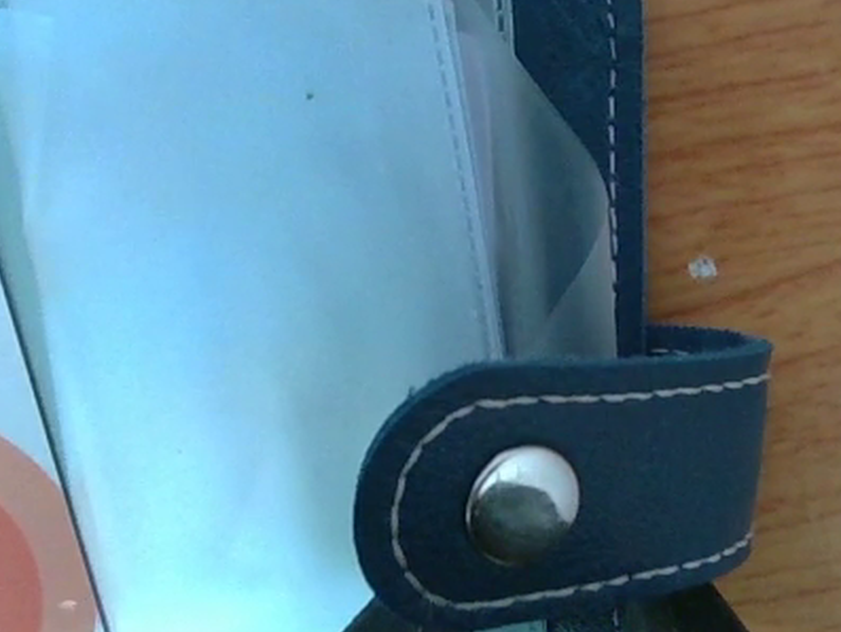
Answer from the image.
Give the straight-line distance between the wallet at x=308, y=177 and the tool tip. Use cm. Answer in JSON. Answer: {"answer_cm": 5.2}
